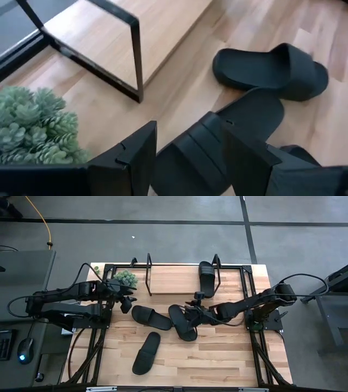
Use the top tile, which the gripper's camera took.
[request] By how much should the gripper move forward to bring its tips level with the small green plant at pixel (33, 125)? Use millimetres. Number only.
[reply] 55
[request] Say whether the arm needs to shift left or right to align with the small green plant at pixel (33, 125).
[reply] left
